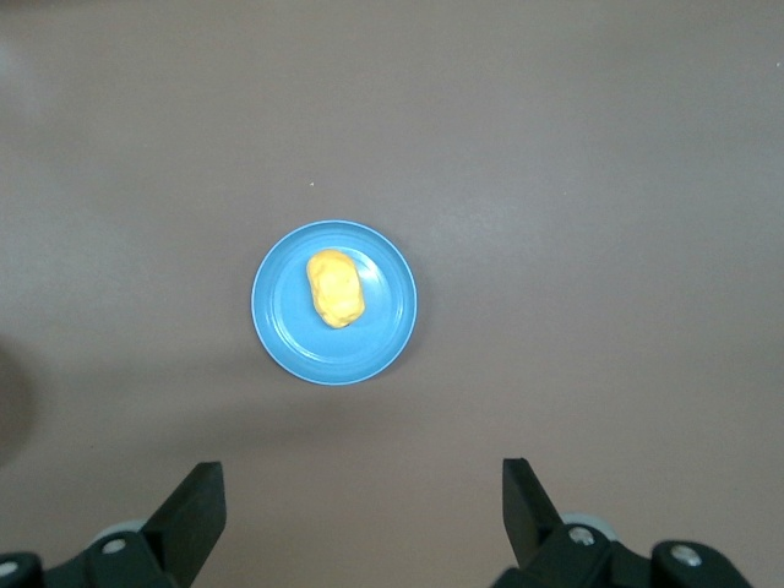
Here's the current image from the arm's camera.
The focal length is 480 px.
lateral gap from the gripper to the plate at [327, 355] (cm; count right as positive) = -6.8
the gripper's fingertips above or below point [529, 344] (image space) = below
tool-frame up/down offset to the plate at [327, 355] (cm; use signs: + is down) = 6.2
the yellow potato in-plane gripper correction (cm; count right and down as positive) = [-5.1, -2.6]
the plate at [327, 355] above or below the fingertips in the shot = above
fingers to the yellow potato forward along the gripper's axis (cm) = 37.6
